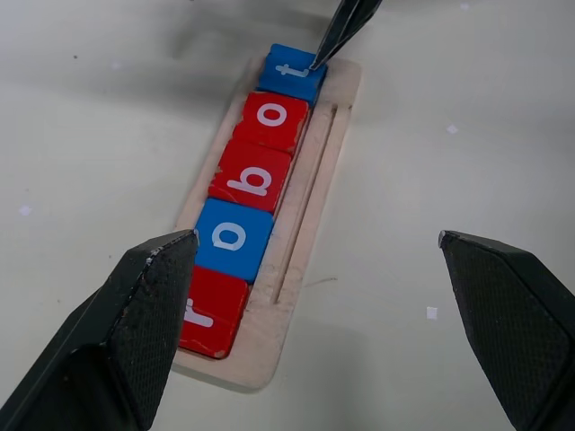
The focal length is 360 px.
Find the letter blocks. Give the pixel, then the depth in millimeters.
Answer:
(253, 177), 162 millimeters

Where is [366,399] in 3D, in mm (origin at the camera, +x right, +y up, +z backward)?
(29, -68, -131)

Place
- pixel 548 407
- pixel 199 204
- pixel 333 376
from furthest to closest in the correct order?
pixel 199 204 > pixel 333 376 > pixel 548 407

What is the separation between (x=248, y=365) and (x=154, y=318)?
7.5cm

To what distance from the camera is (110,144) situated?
0.583 ft

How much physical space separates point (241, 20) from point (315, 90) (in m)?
0.074

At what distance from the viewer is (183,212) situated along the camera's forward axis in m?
0.160

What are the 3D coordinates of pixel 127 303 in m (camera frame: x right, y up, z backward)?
(-0.029, -0.015, -0.063)

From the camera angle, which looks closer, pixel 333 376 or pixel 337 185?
pixel 333 376

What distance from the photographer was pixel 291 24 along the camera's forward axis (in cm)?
20.8

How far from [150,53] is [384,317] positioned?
0.617ft

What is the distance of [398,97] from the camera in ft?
0.615

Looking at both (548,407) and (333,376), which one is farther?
(333,376)

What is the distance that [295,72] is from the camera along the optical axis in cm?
18.5

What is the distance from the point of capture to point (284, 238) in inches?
6.12

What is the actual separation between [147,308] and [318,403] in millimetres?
90

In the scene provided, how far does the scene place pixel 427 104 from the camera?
18.6 cm

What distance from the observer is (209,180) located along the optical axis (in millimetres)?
166
